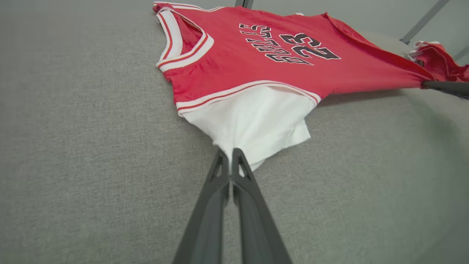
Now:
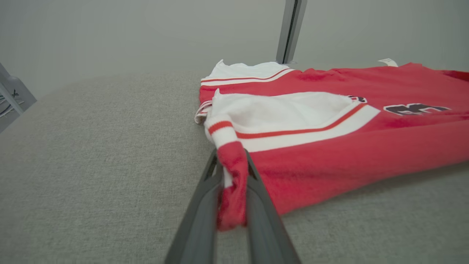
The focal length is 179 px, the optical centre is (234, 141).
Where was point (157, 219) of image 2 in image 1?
[164, 149]
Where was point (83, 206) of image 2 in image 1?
[88, 145]
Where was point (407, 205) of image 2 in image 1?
[333, 133]
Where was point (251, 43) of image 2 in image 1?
out of view
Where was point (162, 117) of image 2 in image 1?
[141, 64]
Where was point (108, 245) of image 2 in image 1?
[125, 171]
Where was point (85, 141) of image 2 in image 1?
[61, 87]
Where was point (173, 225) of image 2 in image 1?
[178, 153]
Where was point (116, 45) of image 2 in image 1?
out of view
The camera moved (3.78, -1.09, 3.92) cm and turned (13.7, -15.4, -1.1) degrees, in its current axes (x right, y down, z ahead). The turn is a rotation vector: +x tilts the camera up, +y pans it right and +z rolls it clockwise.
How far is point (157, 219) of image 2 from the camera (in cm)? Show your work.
In image 1: (164, 149)
Lens distortion: small
With the camera's turn undone = (164, 149) rotated by (-13.7, 15.4, 1.1) degrees = (213, 191)
Shift in x = 213 - 157 = 56 px
Pixels from centre = 213 - 234 = -21 px
Depth = (focal length * move right - pixels from centre * move ahead) / shift = (179 * 3.78 - (-21) * 3.92) / 56 = (676.62 - (-82.32)) / 56 = 758.94 / 56 = 13.6 cm
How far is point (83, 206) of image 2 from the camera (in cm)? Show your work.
In image 1: (88, 145)
Lens distortion: too large to triangulate
Estimated depth: about 14.1 cm
